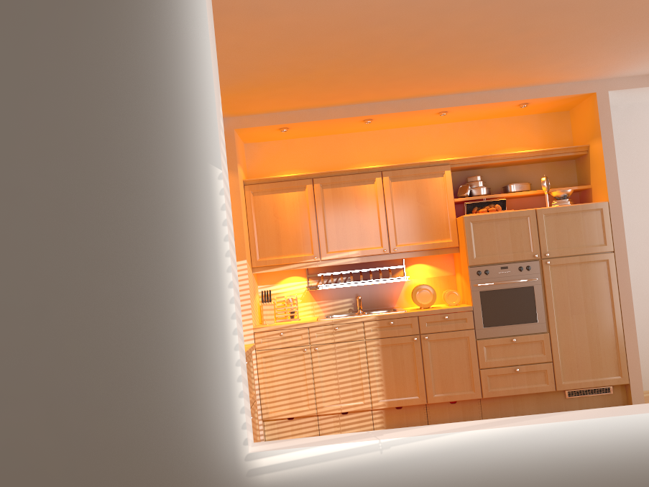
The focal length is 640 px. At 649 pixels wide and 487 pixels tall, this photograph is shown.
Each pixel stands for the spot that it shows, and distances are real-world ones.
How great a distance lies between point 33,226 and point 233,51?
238cm

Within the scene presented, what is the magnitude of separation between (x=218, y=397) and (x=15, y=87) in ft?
3.22

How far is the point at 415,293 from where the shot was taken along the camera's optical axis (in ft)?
17.9

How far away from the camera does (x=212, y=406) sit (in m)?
1.66

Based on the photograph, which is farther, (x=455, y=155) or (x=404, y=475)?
(x=455, y=155)

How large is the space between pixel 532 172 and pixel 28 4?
4.91 metres

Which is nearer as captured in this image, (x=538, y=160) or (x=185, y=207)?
(x=185, y=207)

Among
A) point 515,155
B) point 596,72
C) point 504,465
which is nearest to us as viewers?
point 504,465

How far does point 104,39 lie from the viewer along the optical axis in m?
1.71

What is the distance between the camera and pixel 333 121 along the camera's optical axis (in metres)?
5.37

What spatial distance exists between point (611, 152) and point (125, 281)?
4.64m

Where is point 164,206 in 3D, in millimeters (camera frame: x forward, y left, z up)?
(1685, 420, 96)

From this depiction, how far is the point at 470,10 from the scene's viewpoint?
3.52 meters

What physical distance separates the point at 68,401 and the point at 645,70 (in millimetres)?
5060

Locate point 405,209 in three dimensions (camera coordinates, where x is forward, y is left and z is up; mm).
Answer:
(5503, -702, 291)

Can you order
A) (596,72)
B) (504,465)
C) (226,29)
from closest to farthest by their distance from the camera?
(504,465), (226,29), (596,72)

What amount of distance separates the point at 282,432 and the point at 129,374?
12.4 feet

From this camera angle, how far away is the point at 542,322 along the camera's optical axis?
5170 mm

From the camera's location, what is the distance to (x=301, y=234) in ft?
18.1

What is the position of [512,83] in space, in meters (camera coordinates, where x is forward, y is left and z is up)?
(5.08, -1.50, 1.28)

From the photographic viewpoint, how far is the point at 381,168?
5519 millimetres

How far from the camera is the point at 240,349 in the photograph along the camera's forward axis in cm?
169

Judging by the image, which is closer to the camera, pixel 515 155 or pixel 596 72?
pixel 596 72
